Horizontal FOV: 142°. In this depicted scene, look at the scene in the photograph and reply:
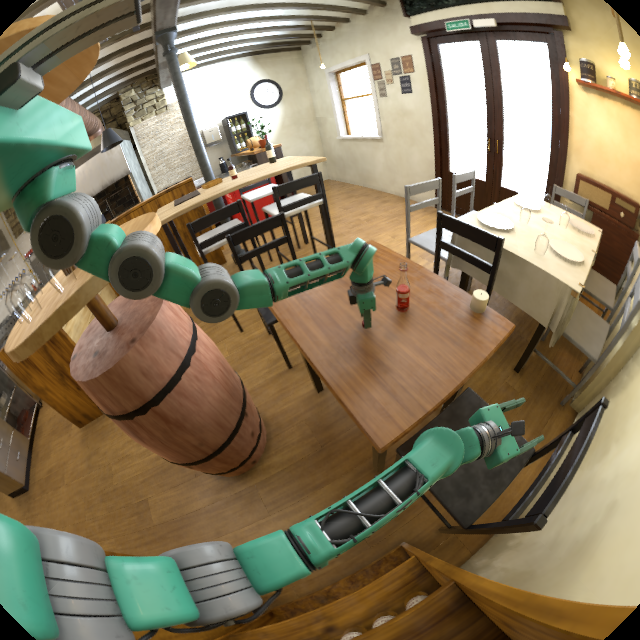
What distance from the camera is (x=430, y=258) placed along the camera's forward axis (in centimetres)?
232.0

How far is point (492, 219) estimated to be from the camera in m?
1.204

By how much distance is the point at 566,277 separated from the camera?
77.9 cm

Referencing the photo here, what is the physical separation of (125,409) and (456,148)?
9774 millimetres

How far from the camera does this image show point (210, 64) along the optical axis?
2.629 metres

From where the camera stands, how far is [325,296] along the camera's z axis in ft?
3.214

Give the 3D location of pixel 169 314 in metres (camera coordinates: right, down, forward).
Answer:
(-0.487, -0.018, 0.738)

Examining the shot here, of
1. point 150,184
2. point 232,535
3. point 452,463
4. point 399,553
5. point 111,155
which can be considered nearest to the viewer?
point 452,463

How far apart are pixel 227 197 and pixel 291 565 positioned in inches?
173.01

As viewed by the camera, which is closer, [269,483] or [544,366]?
[269,483]

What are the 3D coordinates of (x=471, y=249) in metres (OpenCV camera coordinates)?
(0.818, -0.380, 1.191)

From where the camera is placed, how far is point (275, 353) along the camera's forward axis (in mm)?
1828

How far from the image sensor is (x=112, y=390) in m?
0.572

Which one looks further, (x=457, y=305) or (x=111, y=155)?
(x=111, y=155)

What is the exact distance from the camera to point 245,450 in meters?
1.097

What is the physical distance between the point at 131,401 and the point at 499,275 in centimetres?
164.6

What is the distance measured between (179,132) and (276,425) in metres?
4.807

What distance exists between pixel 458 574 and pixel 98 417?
2682 mm

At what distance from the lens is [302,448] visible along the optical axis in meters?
1.290

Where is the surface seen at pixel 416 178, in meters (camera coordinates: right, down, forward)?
(1.412, -2.071, 3.202)

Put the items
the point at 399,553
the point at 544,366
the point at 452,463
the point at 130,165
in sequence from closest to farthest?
the point at 452,463 < the point at 399,553 < the point at 544,366 < the point at 130,165

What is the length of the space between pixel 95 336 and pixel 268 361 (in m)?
1.211

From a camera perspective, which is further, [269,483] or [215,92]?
[215,92]
